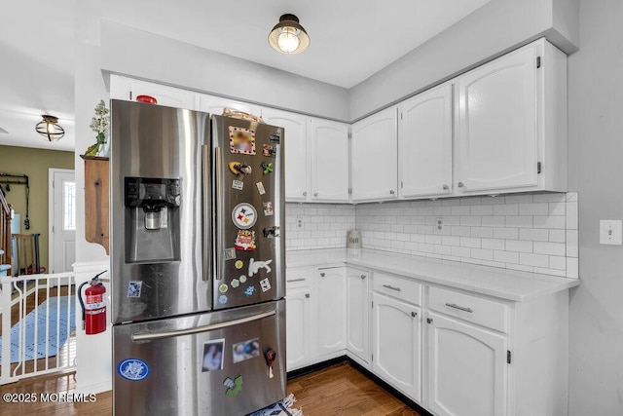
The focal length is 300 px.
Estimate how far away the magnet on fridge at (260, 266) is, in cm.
172.0
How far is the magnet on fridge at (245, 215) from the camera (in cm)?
167.7
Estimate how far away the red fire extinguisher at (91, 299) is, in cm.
168.0
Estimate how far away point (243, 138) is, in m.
1.697
